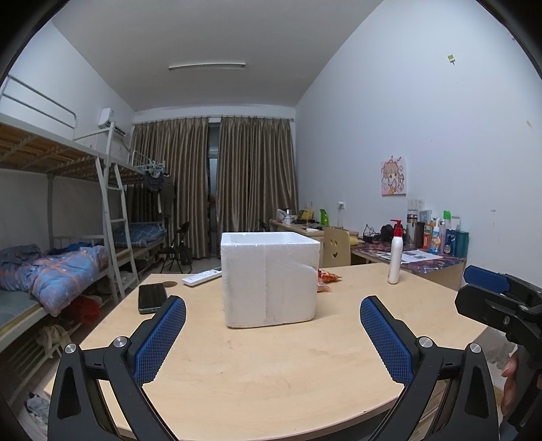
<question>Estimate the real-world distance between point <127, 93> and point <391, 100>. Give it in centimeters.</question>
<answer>Approx. 394.6cm.</answer>
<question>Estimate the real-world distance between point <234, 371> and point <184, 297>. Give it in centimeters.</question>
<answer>Approx. 29.1cm.</answer>
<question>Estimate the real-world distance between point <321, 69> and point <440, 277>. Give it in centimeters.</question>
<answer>Approx. 317.3cm.</answer>
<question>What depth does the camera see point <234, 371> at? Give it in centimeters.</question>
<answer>Approx. 24.4cm.</answer>
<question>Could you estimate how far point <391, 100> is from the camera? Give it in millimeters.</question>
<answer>Approx. 1253mm.</answer>
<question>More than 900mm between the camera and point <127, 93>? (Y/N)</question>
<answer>Y.</answer>
